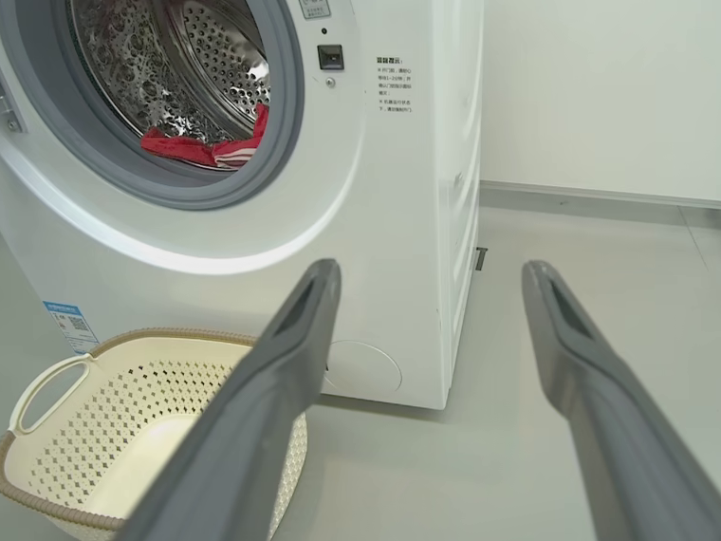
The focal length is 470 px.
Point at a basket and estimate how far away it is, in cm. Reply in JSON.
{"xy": [77, 465], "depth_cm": 50.6}
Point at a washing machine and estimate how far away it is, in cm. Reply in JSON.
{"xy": [47, 24], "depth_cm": 46.0}
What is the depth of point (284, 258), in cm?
49.1
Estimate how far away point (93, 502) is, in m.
0.509
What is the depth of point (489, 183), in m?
1.021
